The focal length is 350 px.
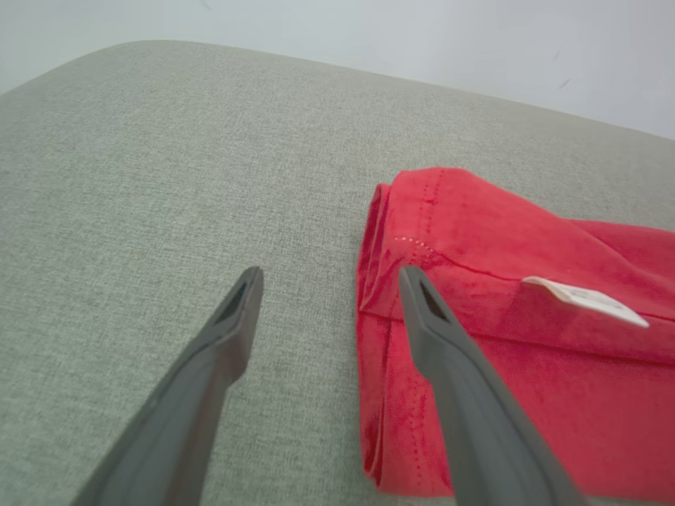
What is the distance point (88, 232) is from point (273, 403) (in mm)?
115

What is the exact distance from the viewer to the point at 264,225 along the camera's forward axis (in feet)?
0.54

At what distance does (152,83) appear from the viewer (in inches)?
10.16

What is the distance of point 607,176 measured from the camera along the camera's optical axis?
0.24 metres

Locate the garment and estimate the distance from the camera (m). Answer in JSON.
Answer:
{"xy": [579, 394], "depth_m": 0.128}

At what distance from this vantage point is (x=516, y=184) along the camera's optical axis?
216 mm

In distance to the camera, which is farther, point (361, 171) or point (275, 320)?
point (361, 171)

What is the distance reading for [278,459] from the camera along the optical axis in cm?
11.3

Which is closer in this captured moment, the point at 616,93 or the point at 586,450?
the point at 586,450

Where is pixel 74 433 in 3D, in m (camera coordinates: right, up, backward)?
(-0.086, -0.060, -0.107)

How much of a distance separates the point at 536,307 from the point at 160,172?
0.615 feet

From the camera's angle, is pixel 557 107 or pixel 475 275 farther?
pixel 557 107

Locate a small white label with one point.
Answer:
(584, 300)

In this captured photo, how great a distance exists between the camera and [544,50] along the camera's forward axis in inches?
19.08

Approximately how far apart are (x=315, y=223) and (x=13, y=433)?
0.14m

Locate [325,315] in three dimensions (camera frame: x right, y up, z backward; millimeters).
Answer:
(-5, -26, -142)

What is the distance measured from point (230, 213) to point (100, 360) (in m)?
0.08

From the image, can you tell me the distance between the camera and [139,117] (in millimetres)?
218

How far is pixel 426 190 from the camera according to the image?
0.447 feet
